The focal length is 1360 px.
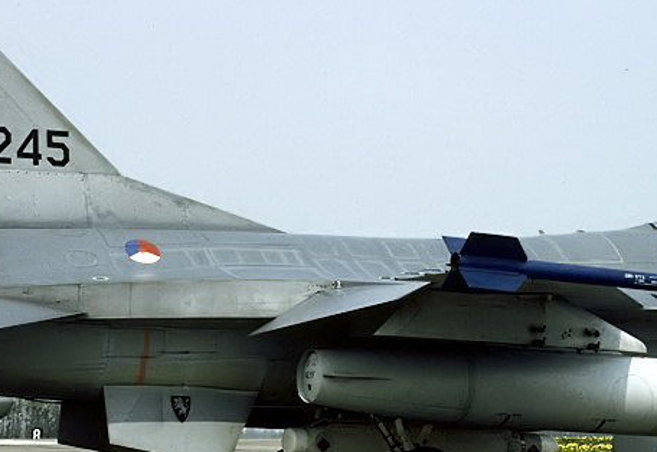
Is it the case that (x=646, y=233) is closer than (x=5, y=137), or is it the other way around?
(x=5, y=137)

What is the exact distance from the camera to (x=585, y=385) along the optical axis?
12182mm

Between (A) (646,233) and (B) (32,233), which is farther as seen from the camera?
(A) (646,233)

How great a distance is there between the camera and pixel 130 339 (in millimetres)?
11817

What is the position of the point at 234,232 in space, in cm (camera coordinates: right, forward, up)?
(-88, 1285, -6)

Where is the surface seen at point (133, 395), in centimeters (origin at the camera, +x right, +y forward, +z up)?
(-171, 1200, -149)

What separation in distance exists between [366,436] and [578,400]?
221 cm

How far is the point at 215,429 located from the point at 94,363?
50.1 inches

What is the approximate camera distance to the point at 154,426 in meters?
12.0

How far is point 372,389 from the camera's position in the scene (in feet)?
38.9

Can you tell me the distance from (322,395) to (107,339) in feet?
6.26

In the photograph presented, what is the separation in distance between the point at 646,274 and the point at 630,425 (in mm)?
1610

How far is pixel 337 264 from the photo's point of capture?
12.9 m

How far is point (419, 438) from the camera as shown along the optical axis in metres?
12.8

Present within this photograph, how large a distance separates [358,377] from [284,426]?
2283 millimetres

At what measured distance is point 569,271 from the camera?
36.6 ft

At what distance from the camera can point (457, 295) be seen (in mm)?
11943

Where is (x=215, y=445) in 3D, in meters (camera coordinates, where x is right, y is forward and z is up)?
(-1.01, 12.17, -1.96)

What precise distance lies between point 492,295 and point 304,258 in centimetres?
185

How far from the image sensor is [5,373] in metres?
11.6
